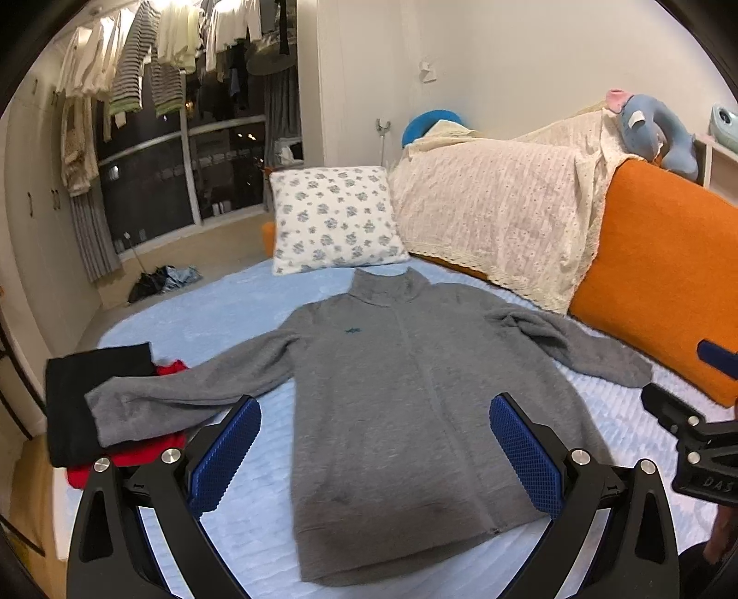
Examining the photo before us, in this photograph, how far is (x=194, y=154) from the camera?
6.157 feet

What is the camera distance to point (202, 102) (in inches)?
64.95

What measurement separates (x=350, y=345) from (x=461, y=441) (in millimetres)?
294

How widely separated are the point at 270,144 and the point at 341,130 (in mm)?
1376

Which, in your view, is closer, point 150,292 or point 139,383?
point 139,383

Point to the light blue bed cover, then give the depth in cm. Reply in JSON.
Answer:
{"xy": [222, 295], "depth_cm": 81.4}

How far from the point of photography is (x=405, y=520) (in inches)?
10.67

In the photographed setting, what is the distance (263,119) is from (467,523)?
3.01 m

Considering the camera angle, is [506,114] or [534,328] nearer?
[534,328]

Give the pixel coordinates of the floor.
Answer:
(115, 313)

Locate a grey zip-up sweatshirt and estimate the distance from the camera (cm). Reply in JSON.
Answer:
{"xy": [392, 392], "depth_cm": 46.8}

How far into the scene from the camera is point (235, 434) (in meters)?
0.09

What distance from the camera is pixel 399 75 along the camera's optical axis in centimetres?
104.4

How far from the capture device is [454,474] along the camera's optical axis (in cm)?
32.4

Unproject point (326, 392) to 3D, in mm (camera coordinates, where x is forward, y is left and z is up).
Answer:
(474, 78, -134)

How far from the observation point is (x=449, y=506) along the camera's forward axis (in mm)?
280

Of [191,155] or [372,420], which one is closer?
[372,420]

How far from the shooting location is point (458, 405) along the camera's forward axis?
429 mm

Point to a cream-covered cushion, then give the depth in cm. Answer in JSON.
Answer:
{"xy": [499, 217], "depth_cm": 69.3}

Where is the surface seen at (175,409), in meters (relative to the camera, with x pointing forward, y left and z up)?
(0.370, 0.324, -0.158)

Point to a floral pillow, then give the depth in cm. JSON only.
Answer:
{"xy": [336, 219], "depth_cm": 85.8}

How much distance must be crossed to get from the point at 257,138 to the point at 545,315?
2746 millimetres
